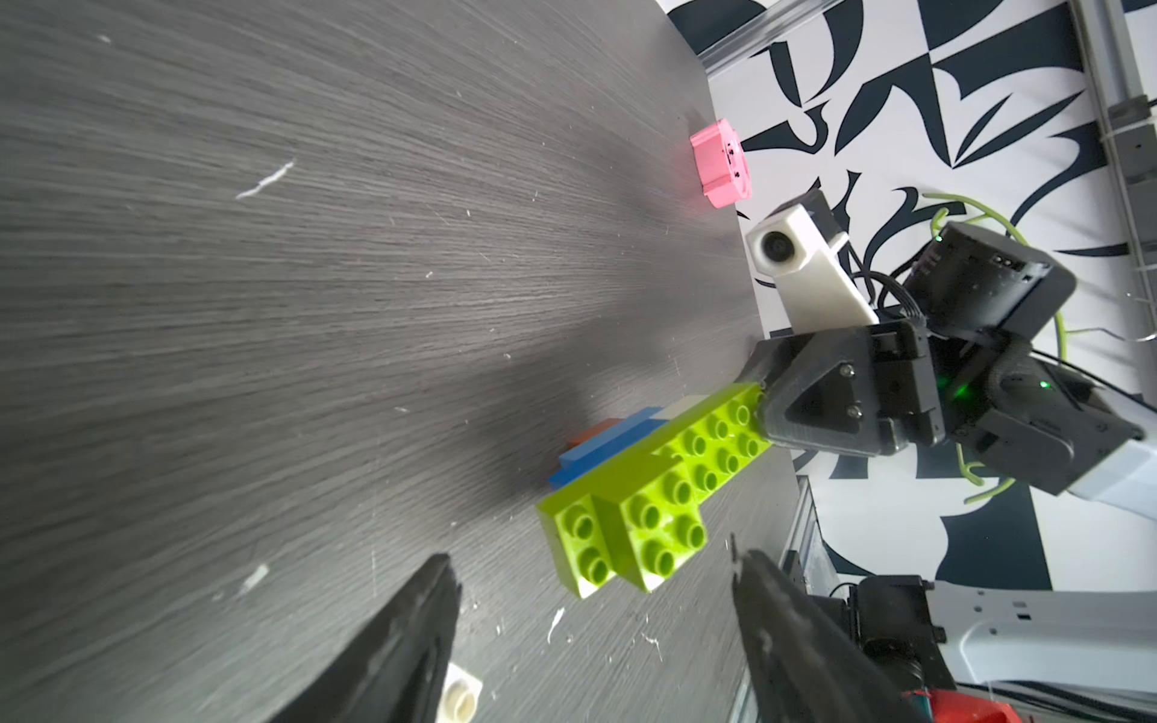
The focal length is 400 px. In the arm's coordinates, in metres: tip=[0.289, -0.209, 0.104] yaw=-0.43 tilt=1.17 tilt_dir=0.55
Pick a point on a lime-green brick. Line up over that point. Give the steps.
Lime-green brick: at (636, 498)
Spot straight below the gripper: (392, 561)
Error right in the picture ≈ 0.039 m
Error up in the picture ≈ 0.019 m
Picture right, in the arm's axes = (cos(yaw), sin(yaw)) = (cos(-0.43), sin(-0.43)) = (0.909, -0.417)
Picture up, in the arm's axes = (-sin(yaw), cos(yaw)) = (0.417, 0.909)
Move = error right · picture right + error up · picture up = 0.039 · (0.909, -0.417) + 0.019 · (0.417, 0.909) = (0.043, 0.001) m
New position = tip + move = (0.289, -0.209) + (0.043, 0.001) = (0.332, -0.208) m
Length of the move = √(0.043² + 0.001²) = 0.043 m
Lined up to begin with (within 0.02 m)? 0.043 ≥ 0.02, so no
